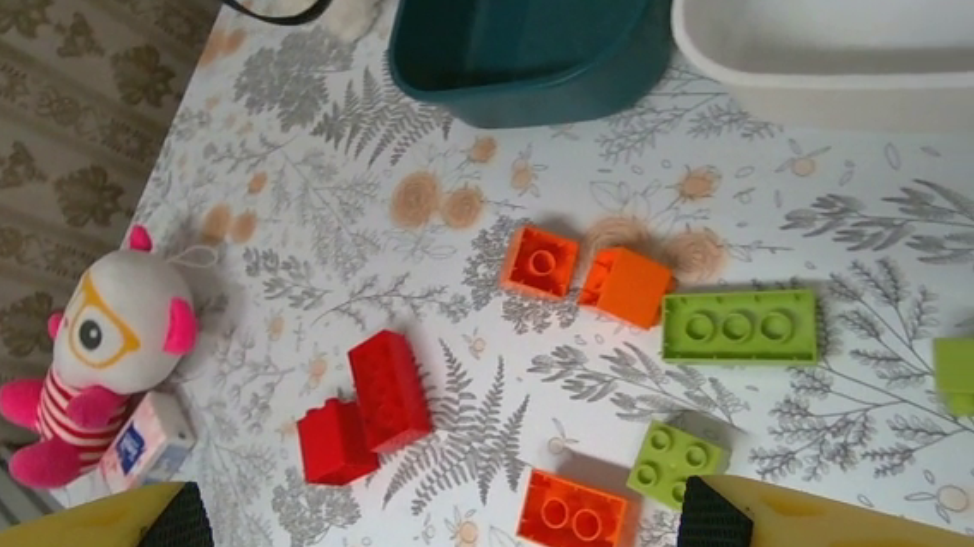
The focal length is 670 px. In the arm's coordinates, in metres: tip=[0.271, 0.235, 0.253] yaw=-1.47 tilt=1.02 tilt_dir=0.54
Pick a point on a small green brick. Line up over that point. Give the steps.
Small green brick: pixel (674, 462)
Spot straight below the gripper: (779, 544)
Offset right in the image ≈ -0.031 m
Offset up in the image ≈ 0.033 m
Image right, in the arm's axes = (cos(yaw), sin(yaw)) = (cos(-1.47), sin(-1.47)) = (0.101, -0.995)
Image up, in the arm's axes = (-sin(yaw), cos(yaw)) = (0.995, 0.101)
Move = offset right * image right + offset up * image up = -0.031 * (0.101, -0.995) + 0.033 * (0.995, 0.101) = (0.030, 0.034) m
Target = tip + move = (0.271, 0.235) + (0.030, 0.034) = (0.301, 0.269) m
Distance to move = sqrt(0.030^2 + 0.034^2) = 0.045 m
Lined up already (within 0.02 m)? 0.045 >= 0.02, so no
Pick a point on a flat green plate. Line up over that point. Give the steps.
Flat green plate: pixel (741, 326)
Spot straight below the gripper: (779, 544)
Offset right in the image ≈ 0.006 m (measured in the arm's xy plane; from this camera angle, the point appears left of the landing spot)
Offset up in the image ≈ 0.089 m
Image right, in the arm's axes = (cos(yaw), sin(yaw)) = (cos(-1.47), sin(-1.47)) = (0.101, -0.995)
Image up, in the arm's axes = (-sin(yaw), cos(yaw)) = (0.995, 0.101)
Move = offset right * image right + offset up * image up = 0.006 * (0.101, -0.995) + 0.089 * (0.995, 0.101) = (0.089, 0.003) m
Target = tip + move = (0.271, 0.235) + (0.089, 0.003) = (0.360, 0.238) m
Distance to move = sqrt(0.089^2 + 0.003^2) = 0.089 m
Lined up already (within 0.02 m)? 0.089 >= 0.02, so no
